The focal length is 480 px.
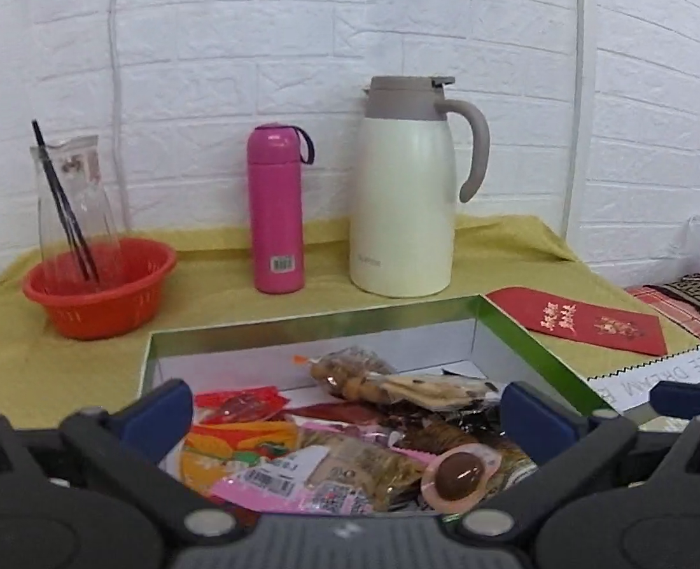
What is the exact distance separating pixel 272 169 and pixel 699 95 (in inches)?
33.38

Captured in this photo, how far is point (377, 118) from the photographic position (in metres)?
0.520

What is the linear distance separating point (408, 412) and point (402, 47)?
0.482m

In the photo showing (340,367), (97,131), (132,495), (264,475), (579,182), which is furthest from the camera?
(579,182)

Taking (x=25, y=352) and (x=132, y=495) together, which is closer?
(x=132, y=495)

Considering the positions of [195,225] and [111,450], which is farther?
[195,225]

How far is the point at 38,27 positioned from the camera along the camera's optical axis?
17.44 inches

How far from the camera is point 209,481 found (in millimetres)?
220

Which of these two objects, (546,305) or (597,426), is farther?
(546,305)

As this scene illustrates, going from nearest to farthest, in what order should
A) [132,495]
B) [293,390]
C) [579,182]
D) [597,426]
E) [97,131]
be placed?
[132,495]
[597,426]
[293,390]
[97,131]
[579,182]

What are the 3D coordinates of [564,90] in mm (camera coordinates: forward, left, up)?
(645, -337, 302)

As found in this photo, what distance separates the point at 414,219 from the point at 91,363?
38.4 cm

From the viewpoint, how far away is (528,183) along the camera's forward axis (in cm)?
69.3

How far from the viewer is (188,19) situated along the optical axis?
0.496 m

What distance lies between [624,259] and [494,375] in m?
0.587

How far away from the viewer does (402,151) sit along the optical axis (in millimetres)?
515

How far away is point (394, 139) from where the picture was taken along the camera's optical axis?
1.684ft

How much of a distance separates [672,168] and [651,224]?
122 mm

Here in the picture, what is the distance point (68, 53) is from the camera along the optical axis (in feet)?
1.546

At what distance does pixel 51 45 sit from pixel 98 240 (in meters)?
0.278

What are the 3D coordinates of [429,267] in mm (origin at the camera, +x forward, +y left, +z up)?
(568, -97, 20)

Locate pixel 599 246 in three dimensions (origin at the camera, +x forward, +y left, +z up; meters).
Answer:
(0.774, -0.453, 0.066)

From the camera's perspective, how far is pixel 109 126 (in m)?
0.525
